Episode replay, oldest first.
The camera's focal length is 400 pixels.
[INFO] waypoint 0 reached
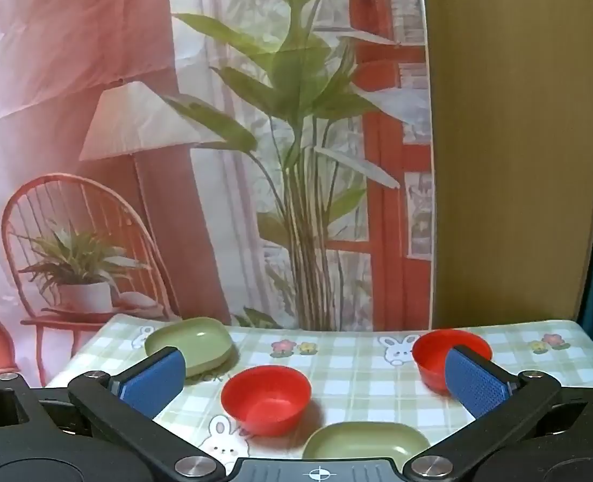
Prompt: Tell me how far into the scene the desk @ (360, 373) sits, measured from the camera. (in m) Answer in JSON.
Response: {"value_m": 0.581}

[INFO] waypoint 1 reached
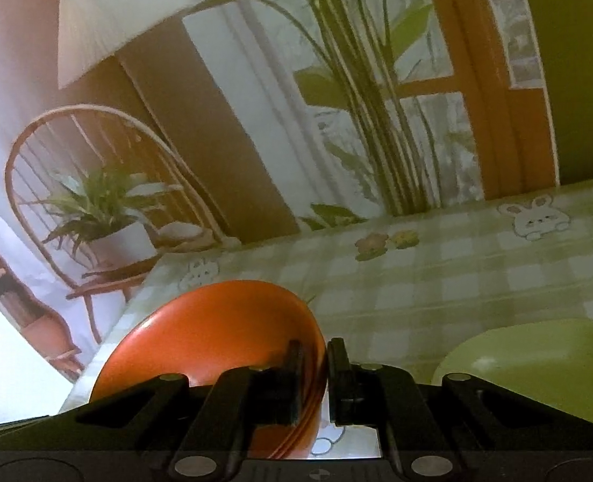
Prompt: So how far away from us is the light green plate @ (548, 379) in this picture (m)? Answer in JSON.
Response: {"value_m": 0.233}

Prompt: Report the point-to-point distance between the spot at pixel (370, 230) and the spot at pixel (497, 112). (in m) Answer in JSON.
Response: {"value_m": 0.223}

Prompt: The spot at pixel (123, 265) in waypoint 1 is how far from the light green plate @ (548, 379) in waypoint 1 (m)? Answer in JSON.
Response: {"value_m": 0.729}

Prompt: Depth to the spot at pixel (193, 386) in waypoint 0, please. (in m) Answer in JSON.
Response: {"value_m": 0.580}

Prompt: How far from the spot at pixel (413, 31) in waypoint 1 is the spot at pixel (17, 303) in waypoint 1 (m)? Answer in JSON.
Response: {"value_m": 1.003}

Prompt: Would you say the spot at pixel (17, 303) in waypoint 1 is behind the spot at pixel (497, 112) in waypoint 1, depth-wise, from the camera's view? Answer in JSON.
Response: {"value": true}

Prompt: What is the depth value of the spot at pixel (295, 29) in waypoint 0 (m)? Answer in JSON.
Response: {"value_m": 0.547}

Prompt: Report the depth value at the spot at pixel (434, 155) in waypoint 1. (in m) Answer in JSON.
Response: {"value_m": 0.491}

